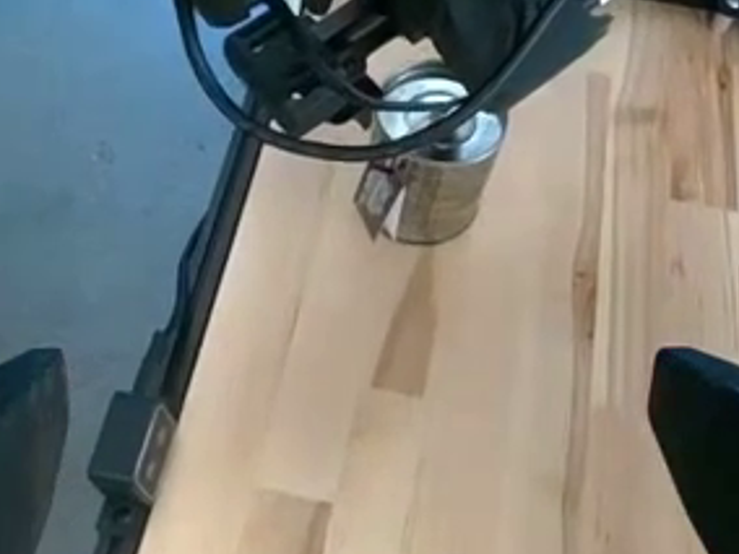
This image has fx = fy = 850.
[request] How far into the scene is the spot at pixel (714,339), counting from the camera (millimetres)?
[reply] 533
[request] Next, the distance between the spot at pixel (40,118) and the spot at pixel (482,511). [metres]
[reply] 1.402
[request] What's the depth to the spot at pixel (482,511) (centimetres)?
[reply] 47.4
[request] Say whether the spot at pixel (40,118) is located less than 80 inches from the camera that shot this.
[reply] yep
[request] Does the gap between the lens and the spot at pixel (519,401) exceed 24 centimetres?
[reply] yep
